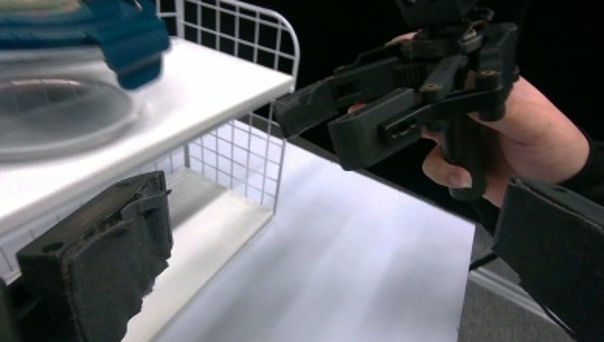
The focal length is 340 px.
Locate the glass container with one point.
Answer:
[41,104]

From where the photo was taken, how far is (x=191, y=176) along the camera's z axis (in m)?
0.474

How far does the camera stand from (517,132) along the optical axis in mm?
197

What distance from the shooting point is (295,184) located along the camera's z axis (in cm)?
52.5

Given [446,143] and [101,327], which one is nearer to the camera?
[101,327]

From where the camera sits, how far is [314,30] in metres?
1.083

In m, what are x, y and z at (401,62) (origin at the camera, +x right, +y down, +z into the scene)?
(0.060, -0.065, 0.203)

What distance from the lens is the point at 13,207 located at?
0.149 m

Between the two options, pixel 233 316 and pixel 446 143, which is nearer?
pixel 446 143

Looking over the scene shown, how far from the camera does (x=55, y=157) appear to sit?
18.2cm

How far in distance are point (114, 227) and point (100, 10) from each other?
164 mm

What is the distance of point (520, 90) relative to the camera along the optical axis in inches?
7.54

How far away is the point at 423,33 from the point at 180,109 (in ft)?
0.564

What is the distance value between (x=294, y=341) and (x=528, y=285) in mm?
286

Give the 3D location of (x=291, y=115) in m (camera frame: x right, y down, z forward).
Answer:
(-0.007, -0.033, 0.204)

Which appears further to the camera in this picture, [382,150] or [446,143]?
[446,143]

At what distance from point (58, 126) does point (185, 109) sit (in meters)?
0.082

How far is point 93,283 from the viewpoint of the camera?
6.1 cm
